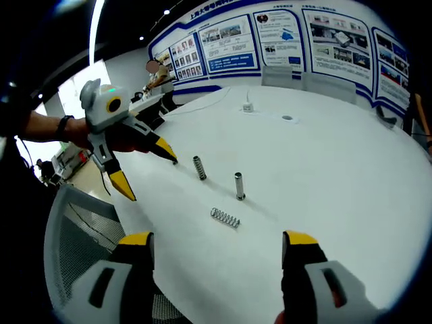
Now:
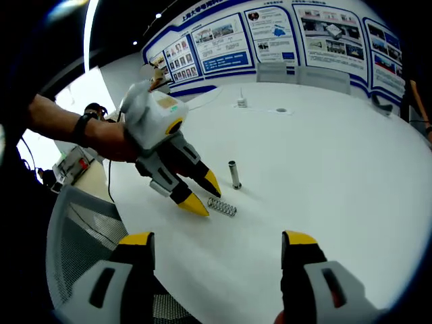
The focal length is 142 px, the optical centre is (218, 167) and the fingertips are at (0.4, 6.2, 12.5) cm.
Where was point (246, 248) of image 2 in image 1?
[248, 259]
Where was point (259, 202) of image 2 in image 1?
[263, 215]
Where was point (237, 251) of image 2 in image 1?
[239, 262]
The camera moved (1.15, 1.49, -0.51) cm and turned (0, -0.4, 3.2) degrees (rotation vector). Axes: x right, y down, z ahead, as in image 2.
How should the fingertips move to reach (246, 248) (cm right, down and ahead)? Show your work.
Same point in image 1: (248, 259)
Lens distortion: too large to triangulate
Depth by eye ~ 17.4 cm
Right of the camera ~ 3.9 cm
Down from the camera ~ 11.4 cm
From the fingertips = (right, down, depth) - fingertips = (3.9, 11.4, 17.4) - (0.4, 6.2, 12.5) = (3.5, 5.2, 4.9) cm
Between the fingers? no
